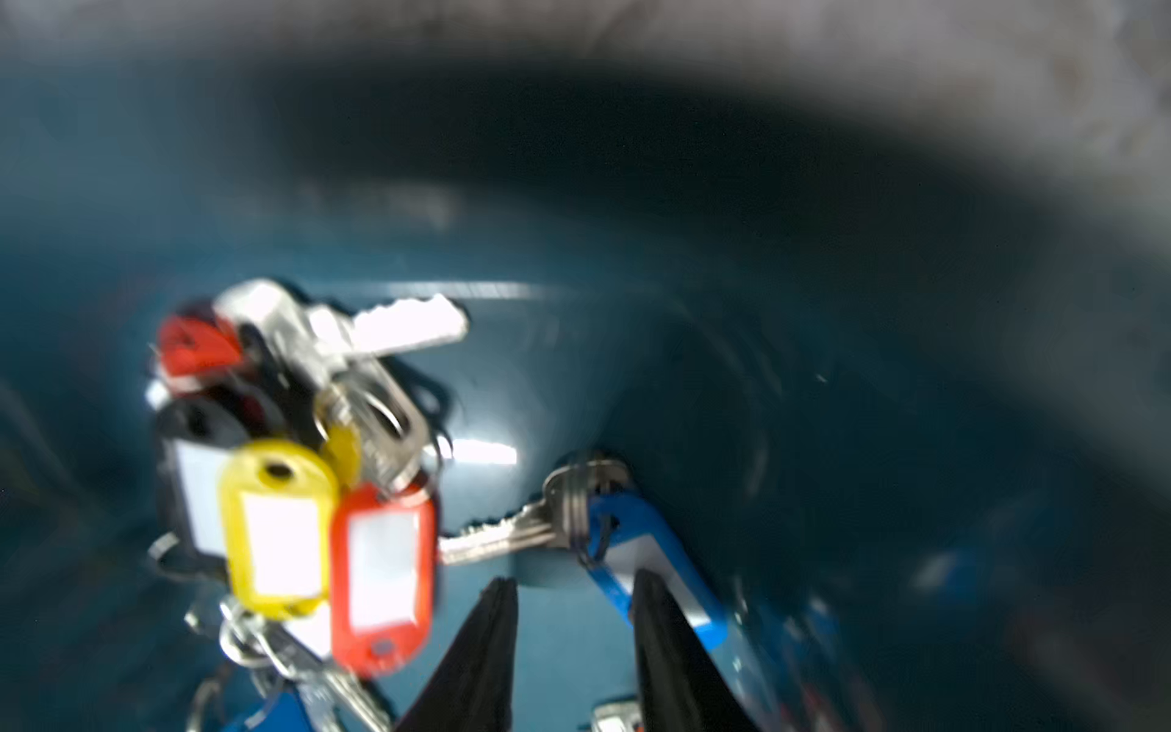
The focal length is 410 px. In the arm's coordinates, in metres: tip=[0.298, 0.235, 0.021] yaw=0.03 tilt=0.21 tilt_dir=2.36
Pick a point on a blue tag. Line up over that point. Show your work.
Blue tag: pixel (644, 542)
Going straight down, the gripper lands at: (581, 589)
Gap right in the picture: about 0.014 m
Gap up in the picture: about 0.019 m
Picture right, in the arm's axes = (cos(yaw), sin(yaw)) = (cos(0.03), sin(0.03)) = (1.000, 0.030)
Picture up, in the arm's axes = (-sin(yaw), cos(yaw)) = (-0.030, 1.000)
Move = gap right * picture right + gap up * picture up = 0.014 * (1.000, 0.030) + 0.019 * (-0.030, 1.000) = (0.013, 0.019) m
New position = tip + move = (0.298, 0.235) + (0.013, 0.019) = (0.311, 0.254) m
Distance to move = sqrt(0.013^2 + 0.019^2) = 0.023 m
Lined up before moving (within 0.02 m)? 0.023 >= 0.02, so no
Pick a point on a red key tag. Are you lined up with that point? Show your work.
Red key tag: pixel (380, 532)
Going straight down, the gripper lands at: (581, 589)
Gap right in the picture: about -0.045 m
Gap up in the picture: about 0.016 m
Picture right, in the arm's axes = (cos(yaw), sin(yaw)) = (cos(0.03), sin(0.03)) = (1.000, 0.030)
Picture up, in the arm's axes = (-sin(yaw), cos(yaw)) = (-0.030, 1.000)
Move = gap right * picture right + gap up * picture up = -0.045 * (1.000, 0.030) + 0.016 * (-0.030, 1.000) = (-0.045, 0.015) m
New position = tip + move = (0.298, 0.235) + (-0.045, 0.015) = (0.253, 0.250) m
Distance to move = sqrt((-0.045)^2 + 0.015^2) = 0.047 m
Lined up (within 0.02 m)? 0.047 >= 0.02, so no
